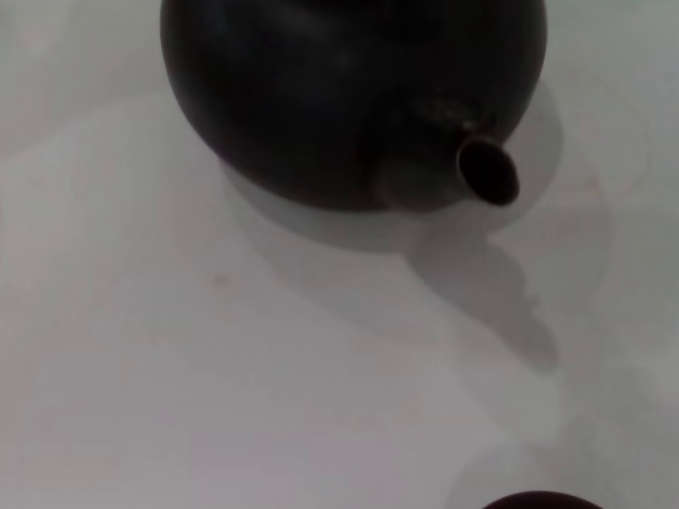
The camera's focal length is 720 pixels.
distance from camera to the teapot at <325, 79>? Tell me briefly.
Estimated at 21 cm.
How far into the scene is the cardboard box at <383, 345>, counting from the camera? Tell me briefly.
I can't find the cardboard box in this picture.
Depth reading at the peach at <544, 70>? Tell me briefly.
I don't see the peach anywhere in the frame.
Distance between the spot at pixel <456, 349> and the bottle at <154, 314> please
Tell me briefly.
The camera can't see the bottle from here.
